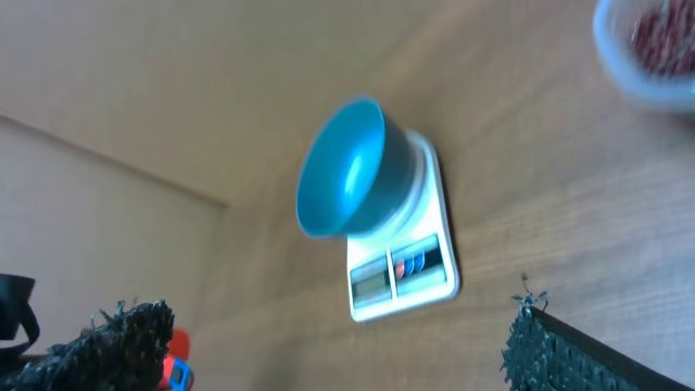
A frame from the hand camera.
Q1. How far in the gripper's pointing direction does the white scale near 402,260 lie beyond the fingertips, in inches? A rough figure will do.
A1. 10 in

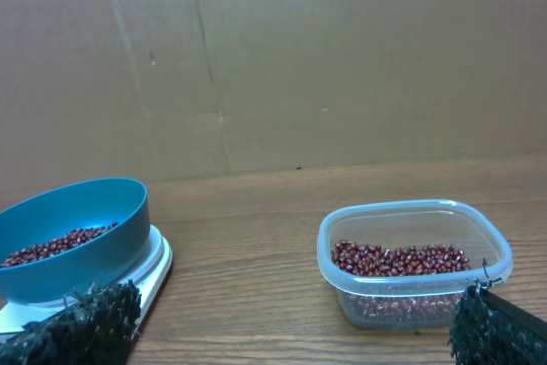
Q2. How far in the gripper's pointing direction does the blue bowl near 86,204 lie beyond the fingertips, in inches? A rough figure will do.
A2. 11 in

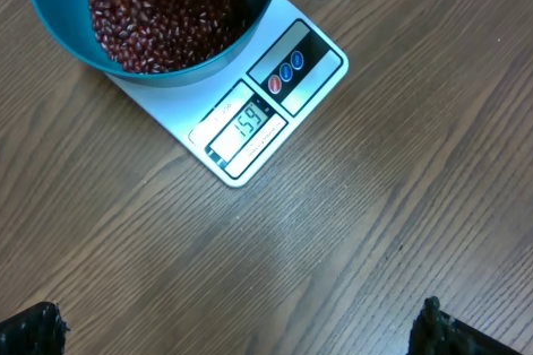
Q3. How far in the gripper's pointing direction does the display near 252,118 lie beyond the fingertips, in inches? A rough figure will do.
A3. 9 in

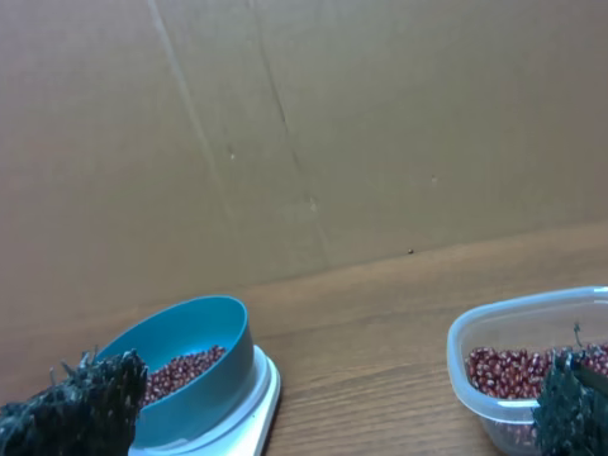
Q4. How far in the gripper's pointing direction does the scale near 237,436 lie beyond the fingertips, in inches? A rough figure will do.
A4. 7 in

